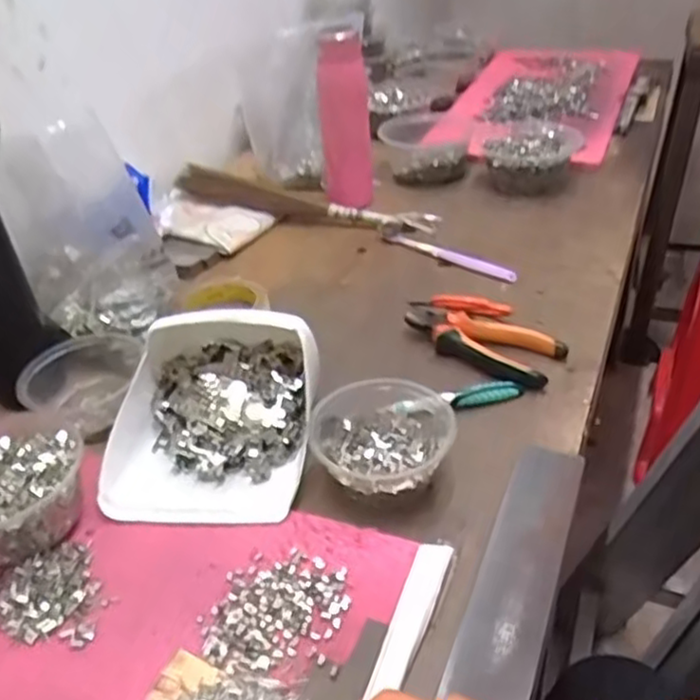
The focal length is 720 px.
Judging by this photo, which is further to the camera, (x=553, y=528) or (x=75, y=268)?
(x=75, y=268)

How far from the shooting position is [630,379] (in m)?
1.722

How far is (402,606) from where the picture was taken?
449 mm

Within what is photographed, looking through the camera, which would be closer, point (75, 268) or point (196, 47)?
point (75, 268)

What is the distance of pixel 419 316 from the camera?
2.272ft

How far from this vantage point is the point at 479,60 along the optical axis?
137.9cm

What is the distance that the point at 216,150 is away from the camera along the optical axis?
104.0cm

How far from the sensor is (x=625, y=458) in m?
1.507

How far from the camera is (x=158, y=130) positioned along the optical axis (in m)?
1.005

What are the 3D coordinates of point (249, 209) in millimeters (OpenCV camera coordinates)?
(-130, -183, 930)

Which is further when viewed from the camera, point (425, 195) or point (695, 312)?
point (695, 312)

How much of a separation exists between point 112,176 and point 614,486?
3.888ft

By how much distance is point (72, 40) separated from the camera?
2.948 ft

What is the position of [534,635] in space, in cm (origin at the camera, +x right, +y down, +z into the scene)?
(11.0, 17.1, 42.9)

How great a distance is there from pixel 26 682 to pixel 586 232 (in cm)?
70.5

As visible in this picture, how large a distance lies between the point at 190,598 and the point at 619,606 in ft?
2.826

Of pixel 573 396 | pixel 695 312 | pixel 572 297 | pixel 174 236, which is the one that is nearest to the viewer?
pixel 573 396

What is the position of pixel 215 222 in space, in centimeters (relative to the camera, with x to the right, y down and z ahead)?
(-16.7, -15.8, 89.0)

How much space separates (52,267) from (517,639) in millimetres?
562

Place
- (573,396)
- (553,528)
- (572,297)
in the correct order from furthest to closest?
(572,297) > (573,396) > (553,528)

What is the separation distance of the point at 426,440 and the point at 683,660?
0.315 metres

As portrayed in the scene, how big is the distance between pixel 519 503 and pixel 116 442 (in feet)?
1.018

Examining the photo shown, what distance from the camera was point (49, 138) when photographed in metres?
0.623
